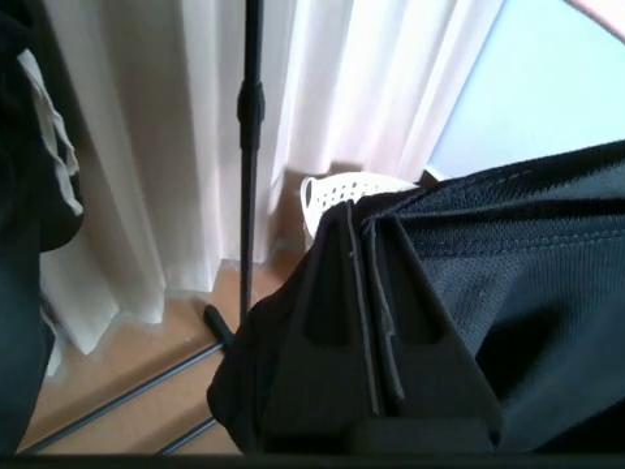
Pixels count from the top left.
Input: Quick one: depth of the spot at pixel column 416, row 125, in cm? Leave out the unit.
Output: 138.2
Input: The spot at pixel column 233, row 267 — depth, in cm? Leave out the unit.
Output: 132.1
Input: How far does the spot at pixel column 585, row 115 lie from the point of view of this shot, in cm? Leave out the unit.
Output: 110.1
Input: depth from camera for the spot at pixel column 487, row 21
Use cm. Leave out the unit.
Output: 119.6
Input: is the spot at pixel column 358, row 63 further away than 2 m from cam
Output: nope
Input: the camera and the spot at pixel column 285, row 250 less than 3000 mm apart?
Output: yep
